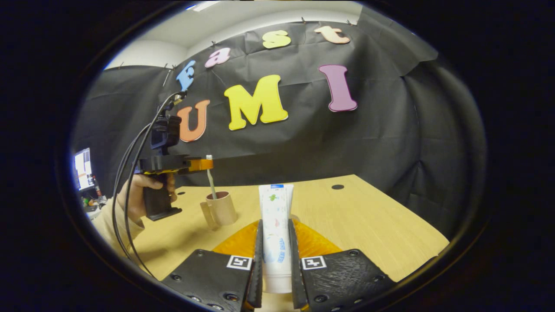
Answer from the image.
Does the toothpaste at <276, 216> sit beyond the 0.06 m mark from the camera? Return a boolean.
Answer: true
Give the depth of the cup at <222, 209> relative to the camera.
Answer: about 0.336 m
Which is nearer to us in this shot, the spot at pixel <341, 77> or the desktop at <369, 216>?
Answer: the desktop at <369, 216>
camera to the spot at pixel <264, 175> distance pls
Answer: about 0.763 m
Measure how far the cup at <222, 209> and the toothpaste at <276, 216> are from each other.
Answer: about 0.272 m
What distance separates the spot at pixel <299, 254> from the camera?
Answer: about 0.073 m
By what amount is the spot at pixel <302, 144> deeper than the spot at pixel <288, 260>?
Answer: about 0.602 m
